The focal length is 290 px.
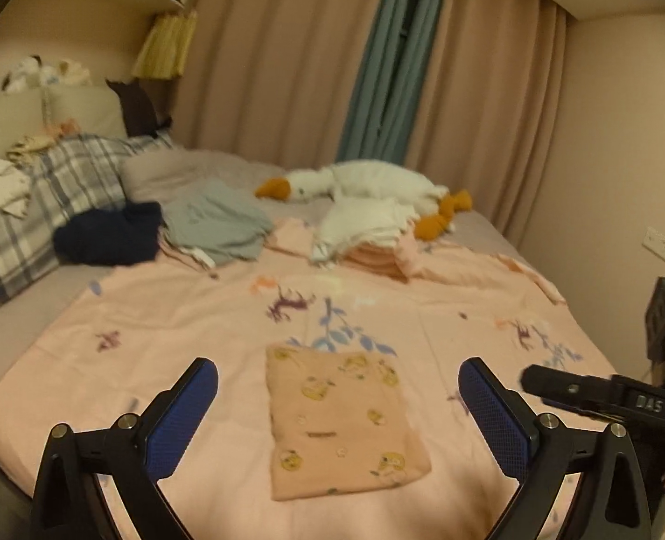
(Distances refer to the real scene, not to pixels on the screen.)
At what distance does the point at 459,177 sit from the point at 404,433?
4.857ft

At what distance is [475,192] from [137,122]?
182.2 centimetres

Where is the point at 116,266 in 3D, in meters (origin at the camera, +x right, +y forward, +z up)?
(-0.494, 0.522, 0.011)

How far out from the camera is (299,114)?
4.430 feet

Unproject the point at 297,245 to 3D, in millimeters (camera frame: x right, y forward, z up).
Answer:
(-95, 779, 67)

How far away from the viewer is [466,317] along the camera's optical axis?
655mm

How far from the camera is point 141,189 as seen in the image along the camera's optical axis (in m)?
0.74

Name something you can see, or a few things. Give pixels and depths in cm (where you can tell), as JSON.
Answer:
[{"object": "plush goose", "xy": [366, 184], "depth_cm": 104.1}, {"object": "plaid pillow", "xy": [53, 200]}, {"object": "folded peach garment", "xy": [342, 424], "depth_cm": 31.6}, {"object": "navy garment", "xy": [109, 233], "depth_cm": 52.1}, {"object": "pink quilt", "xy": [156, 331], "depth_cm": 40.9}]

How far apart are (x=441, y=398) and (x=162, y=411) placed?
445 mm

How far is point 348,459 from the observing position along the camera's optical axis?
0.909 ft

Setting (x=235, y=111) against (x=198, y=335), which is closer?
(x=198, y=335)

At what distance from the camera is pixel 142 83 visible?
1.12m

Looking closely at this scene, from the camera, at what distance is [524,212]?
148.8cm

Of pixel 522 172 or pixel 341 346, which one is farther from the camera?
pixel 522 172

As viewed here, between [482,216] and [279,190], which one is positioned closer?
[279,190]

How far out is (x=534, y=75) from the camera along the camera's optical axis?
111.2 centimetres

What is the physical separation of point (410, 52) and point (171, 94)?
133.3 centimetres

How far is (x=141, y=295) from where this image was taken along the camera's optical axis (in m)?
0.47
